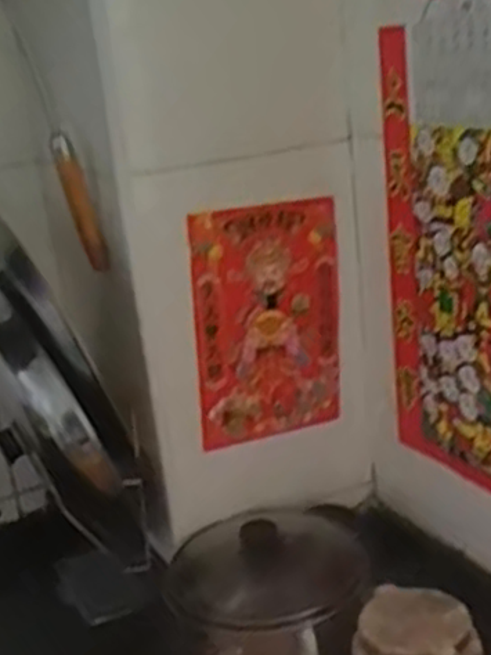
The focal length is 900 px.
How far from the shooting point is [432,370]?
92.1 cm

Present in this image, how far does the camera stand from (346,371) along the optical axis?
1009 millimetres

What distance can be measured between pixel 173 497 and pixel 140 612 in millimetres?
137

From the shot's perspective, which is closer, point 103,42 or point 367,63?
point 103,42

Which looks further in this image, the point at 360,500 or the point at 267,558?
the point at 360,500

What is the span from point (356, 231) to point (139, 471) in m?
0.343

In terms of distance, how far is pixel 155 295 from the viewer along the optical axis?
900mm

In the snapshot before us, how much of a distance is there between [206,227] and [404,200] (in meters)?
0.194

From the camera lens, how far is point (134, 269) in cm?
88.7

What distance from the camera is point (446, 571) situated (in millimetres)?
886

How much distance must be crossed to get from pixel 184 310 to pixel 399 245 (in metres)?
0.225

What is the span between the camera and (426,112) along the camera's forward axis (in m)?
0.831

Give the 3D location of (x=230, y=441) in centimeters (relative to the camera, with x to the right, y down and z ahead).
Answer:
(-1.6, 12.3, 96.8)

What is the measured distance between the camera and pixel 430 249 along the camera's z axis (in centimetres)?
86.5

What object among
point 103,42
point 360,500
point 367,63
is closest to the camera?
point 103,42

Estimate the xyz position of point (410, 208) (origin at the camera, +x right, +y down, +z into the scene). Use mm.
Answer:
(160, -114, 879)

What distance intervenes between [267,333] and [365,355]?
5.02 inches

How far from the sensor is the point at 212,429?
37.71 inches

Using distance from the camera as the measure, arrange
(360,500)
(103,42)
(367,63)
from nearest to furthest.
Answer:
(103,42)
(367,63)
(360,500)

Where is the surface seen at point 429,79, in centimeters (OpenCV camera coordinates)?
(16.5, -22.1, 81.9)

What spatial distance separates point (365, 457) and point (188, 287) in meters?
0.311

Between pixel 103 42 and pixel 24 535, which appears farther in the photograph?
pixel 24 535

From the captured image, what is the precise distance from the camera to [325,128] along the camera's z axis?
3.082ft
